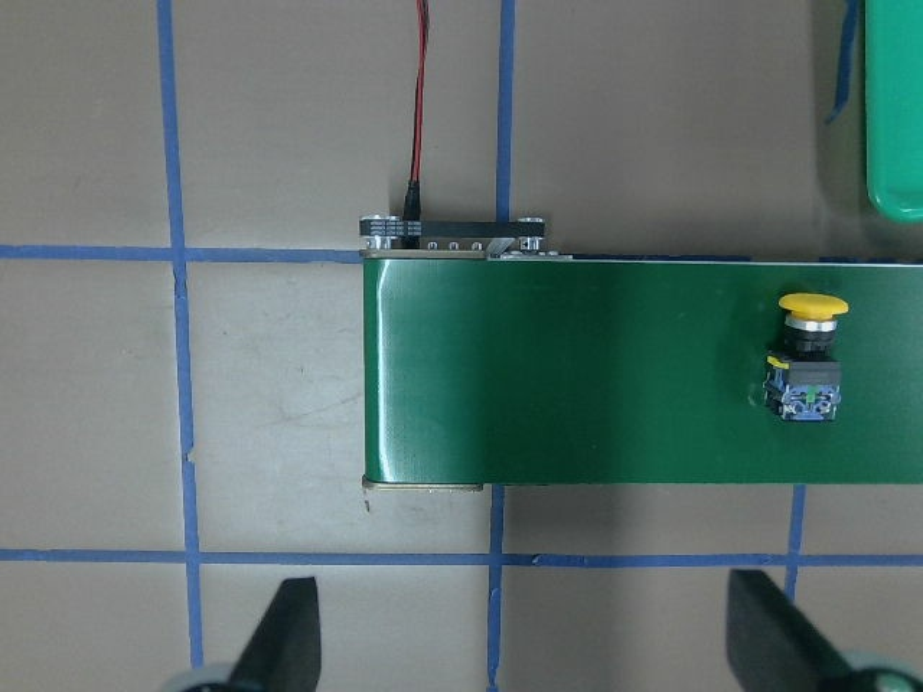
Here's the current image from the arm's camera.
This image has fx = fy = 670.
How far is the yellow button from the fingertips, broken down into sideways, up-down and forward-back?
Shift 20.1 cm to the right, 5.4 cm up and 27.3 cm forward.

